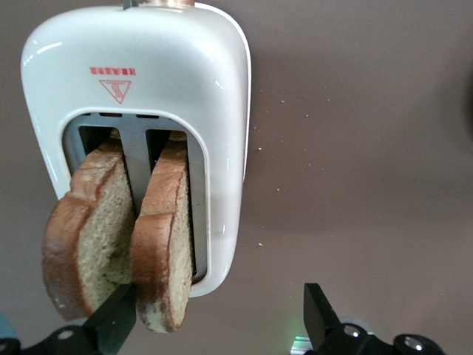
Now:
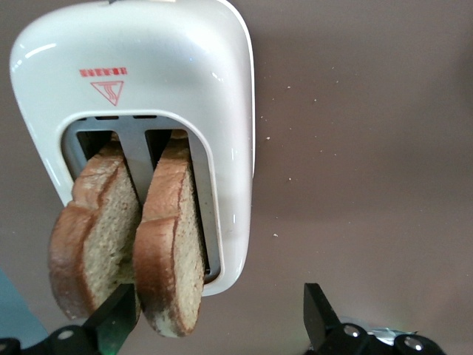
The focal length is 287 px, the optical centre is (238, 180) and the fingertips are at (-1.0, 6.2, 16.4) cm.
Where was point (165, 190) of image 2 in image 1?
[164, 187]
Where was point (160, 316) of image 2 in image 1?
[152, 308]
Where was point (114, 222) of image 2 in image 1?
[108, 216]
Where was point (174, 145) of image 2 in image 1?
[172, 146]
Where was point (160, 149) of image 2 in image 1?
[158, 149]
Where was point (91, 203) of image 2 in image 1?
[89, 195]
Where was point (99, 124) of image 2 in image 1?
[102, 120]
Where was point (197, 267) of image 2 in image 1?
[187, 266]
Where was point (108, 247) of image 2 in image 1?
[101, 239]
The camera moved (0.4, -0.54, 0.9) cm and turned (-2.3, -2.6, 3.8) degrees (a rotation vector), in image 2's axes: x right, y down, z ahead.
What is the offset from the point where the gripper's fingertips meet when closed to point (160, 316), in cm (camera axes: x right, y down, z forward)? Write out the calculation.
Same point in image 1: (152, 308)
Lens distortion: small
Without the rotation = (152, 308) rotated by (2.3, 2.6, -3.8) degrees = (175, 298)
Disparity in y = 298 − 316 = -18 px
Pixels from centre = 298 − 180 = 118 px
Depth = (focal length × move down − pixels from centre × move ahead) / disparity = (287 × (-0.54) − 118 × 0.9) / (-18) = (-154.98 − 106.2) / (-18) = -261.18 / (-18) = 14.5 cm
Right of the camera = (x − centre x) × depth / focal length = (160 − 238) × 14.5 / 287 = -3.9 cm
Down from the camera = (y − centre y) × depth / focal length = (316 − 180) × 14.5 / 287 = 6.9 cm
From the fingertips = (right, down, depth) − fingertips = (-3.9, 6.9, 14.5) − (-1.0, 6.2, 16.4) = (-2.9, 0.7, -1.9) cm
Between the fingers? maybe
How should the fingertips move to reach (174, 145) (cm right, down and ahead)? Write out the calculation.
Same point in image 1: (172, 146)
Lens distortion: small
Without the rotation = (172, 146) rotated by (2.3, 2.6, -3.8) degrees = (183, 139)
Disparity in x = 183 − 174 = 9 px, too small to triangulate
Depth by eye ≈ 18.2 cm
Right of the camera = (x − centre x) × depth / focal length = (174 − 238) × 18.2 / 287 = -4.1 cm
Down from the camera = (y − centre y) × depth / focal length = (145 − 180) × 18.2 / 287 = -2.2 cm
From the fingertips = (right, down, depth) − fingertips = (-4.1, -2.2, 18.2) − (-1.0, 6.2, 16.4) = (-3.1, -8.4, 1.8) cm
Between the fingers? no
